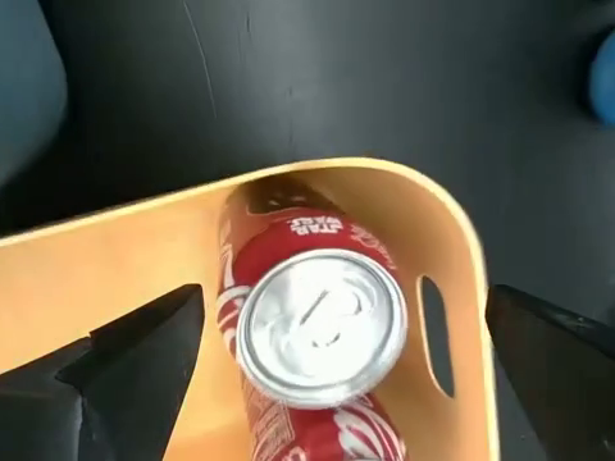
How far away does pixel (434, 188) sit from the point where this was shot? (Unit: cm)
13.2
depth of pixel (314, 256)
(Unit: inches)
4.7
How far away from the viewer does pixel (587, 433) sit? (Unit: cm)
7.3
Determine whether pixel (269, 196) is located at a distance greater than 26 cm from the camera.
No.
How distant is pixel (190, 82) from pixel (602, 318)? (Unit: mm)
336
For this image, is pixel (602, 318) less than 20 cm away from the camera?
No.
